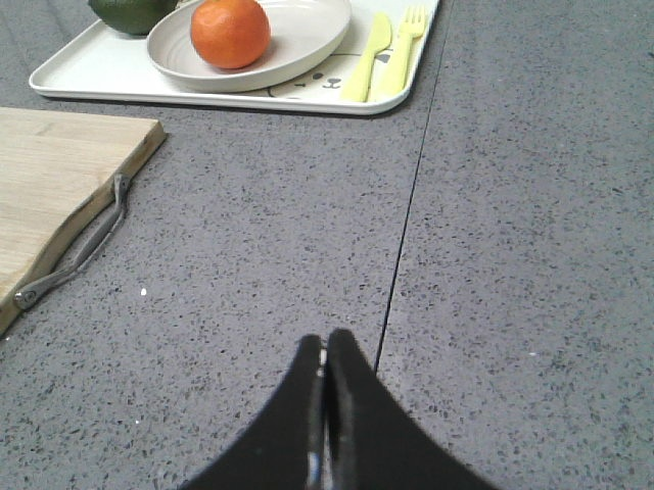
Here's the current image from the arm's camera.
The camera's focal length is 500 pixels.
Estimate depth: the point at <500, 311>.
26.8 cm
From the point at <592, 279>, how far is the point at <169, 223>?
26.5 cm
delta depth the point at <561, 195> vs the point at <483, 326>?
5.7 cm
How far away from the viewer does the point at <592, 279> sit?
27.5 cm
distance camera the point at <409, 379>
24.9 cm
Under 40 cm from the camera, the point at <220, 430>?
Yes
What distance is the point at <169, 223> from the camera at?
34.9 cm
